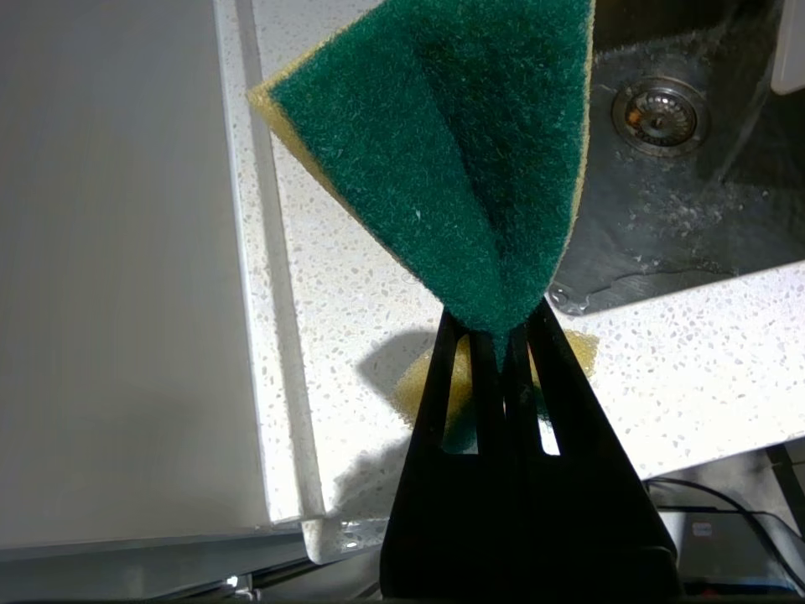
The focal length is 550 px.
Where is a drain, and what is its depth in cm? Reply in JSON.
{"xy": [660, 110], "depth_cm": 66.7}
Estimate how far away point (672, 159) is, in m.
0.637
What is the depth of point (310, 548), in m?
0.288
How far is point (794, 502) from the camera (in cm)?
99.7
